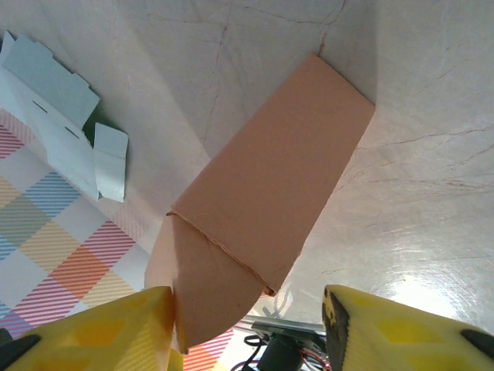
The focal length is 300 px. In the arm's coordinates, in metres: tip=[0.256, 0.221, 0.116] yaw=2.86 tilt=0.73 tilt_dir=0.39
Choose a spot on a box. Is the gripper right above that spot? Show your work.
Box: at (270, 170)
Where the gripper would land: (248, 301)
Gap right in the image ≈ -0.017 m, ignoring height (the point only appears right of the landing spot because of the viewpoint)
Gap up in the image ≈ 0.014 m
Image right, in the arm's axes = (cos(yaw), sin(yaw)) = (cos(2.86), sin(2.86)) = (-0.961, 0.278)
Image up, in the arm's axes = (-sin(yaw), cos(yaw)) = (-0.278, -0.961)
Move = gap right × image right + gap up × image up = -0.017 × (-0.961, 0.278) + 0.014 × (-0.278, -0.961) = (0.012, -0.018) m
Target = tip + move = (0.256, 0.221) + (0.012, -0.018) = (0.268, 0.203) m
Distance to move = √(0.012² + (-0.018)²) = 0.022 m
Lined up (within 0.02 m)? 0.022 ≥ 0.02, so no
